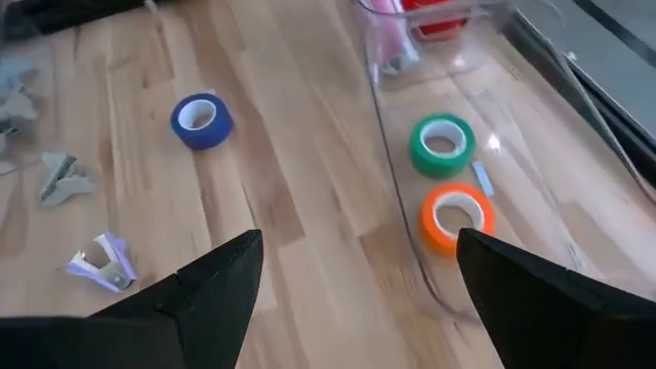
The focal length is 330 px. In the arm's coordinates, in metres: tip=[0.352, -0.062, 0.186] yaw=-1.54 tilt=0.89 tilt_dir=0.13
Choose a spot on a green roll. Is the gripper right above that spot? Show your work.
Green roll: at (436, 164)
Going straight down, the gripper lands at: (375, 322)
Gap right in the image: about 0.065 m
Gap up in the image: about 0.134 m
Image right, in the arm's axes = (cos(yaw), sin(yaw)) = (cos(-1.54), sin(-1.54)) = (0.031, -1.000)
Image up, in the arm's axes = (-sin(yaw), cos(yaw)) = (1.000, 0.031)
Move = gap right * image right + gap up * image up = 0.065 * (0.031, -1.000) + 0.134 * (1.000, 0.031) = (0.136, -0.061) m
Target = tip + move = (0.352, -0.062) + (0.136, -0.061) = (0.488, -0.123) m
Distance to move = sqrt(0.136^2 + (-0.061)^2) = 0.149 m
Lined up (within 0.02 m)? 0.149 >= 0.02, so no
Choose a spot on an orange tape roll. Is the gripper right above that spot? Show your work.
Orange tape roll: at (458, 195)
Going straight down, the gripper lands at: (375, 322)
Gap right in the image: about 0.080 m
Gap up in the image: about 0.102 m
Image right, in the arm's axes = (cos(yaw), sin(yaw)) = (cos(-1.54), sin(-1.54)) = (0.031, -1.000)
Image up, in the arm's axes = (-sin(yaw), cos(yaw)) = (1.000, 0.031)
Move = gap right * image right + gap up * image up = 0.080 * (0.031, -1.000) + 0.102 * (1.000, 0.031) = (0.104, -0.077) m
Target = tip + move = (0.352, -0.062) + (0.104, -0.077) = (0.456, -0.139) m
Distance to move = sqrt(0.104^2 + (-0.077)^2) = 0.129 m
Lined up (within 0.02 m)? 0.129 >= 0.02, so no
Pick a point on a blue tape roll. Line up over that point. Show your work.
Blue tape roll: at (201, 137)
Going straight down, the gripper lands at: (375, 322)
Gap right in the image: about -0.174 m
Gap up in the image: about 0.181 m
Image right, in the arm's axes = (cos(yaw), sin(yaw)) = (cos(-1.54), sin(-1.54)) = (0.031, -1.000)
Image up, in the arm's axes = (-sin(yaw), cos(yaw)) = (1.000, 0.031)
Move = gap right * image right + gap up * image up = -0.174 * (0.031, -1.000) + 0.181 * (1.000, 0.031) = (0.176, 0.180) m
Target = tip + move = (0.352, -0.062) + (0.176, 0.180) = (0.528, 0.118) m
Distance to move = sqrt(0.176^2 + 0.180^2) = 0.252 m
Lined up to begin with (within 0.02 m)? 0.252 >= 0.02, so no
